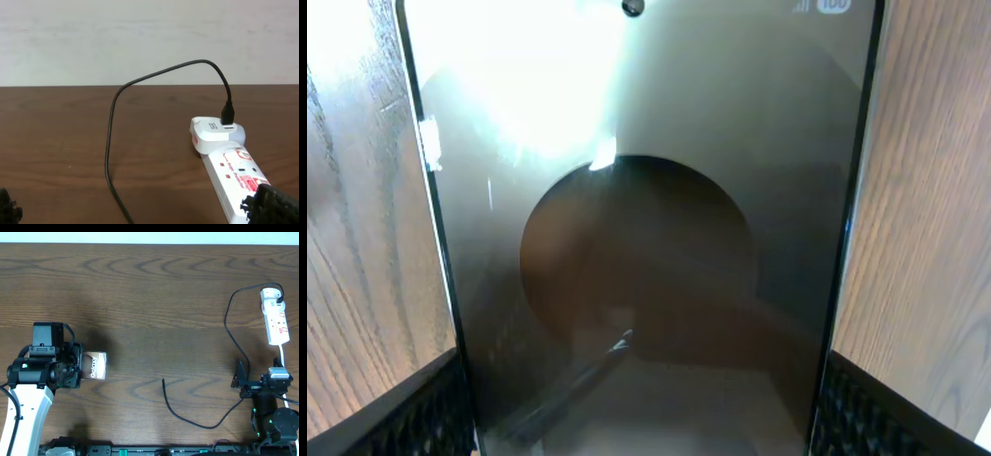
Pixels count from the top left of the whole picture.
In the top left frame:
Lateral offset direction of the socket located at (x=229, y=164) relative to the TCP: left or right? right
tcp to the socket located at (x=229, y=164) along the approach axis, how far
In cm, please. Roughly is fine. 19
